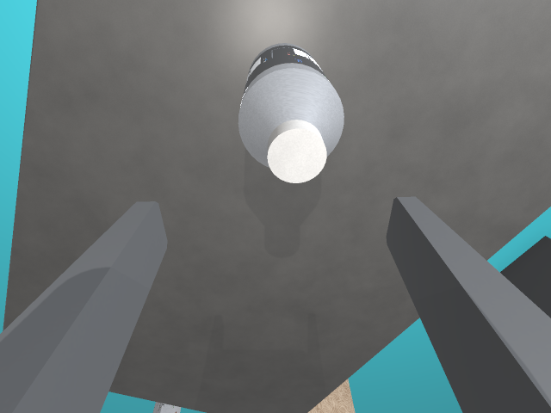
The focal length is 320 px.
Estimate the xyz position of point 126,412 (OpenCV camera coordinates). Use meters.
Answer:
(-1.079, 1.489, 2.330)

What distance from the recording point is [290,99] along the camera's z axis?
0.576 ft

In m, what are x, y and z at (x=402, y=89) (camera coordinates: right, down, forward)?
(0.118, -0.109, 0.301)

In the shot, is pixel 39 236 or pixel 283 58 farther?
pixel 39 236

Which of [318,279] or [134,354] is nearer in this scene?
[318,279]

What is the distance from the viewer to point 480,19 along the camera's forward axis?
0.887ft

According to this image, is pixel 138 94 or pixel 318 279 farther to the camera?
pixel 318 279

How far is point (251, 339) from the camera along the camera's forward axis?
508mm

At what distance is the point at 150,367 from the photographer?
546mm

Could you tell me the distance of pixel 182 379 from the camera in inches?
22.32

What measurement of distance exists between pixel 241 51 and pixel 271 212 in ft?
0.563

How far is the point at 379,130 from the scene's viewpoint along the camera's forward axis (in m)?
0.322

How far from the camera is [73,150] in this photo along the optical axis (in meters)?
0.327

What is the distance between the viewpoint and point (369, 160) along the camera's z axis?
340 millimetres

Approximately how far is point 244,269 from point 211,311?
9.8 centimetres

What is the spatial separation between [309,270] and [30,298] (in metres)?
0.386

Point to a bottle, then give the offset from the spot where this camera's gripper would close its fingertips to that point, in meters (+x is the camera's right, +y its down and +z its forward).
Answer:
[289, 106], offset (0.007, -0.058, 0.081)

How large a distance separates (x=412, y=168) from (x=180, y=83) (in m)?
0.250
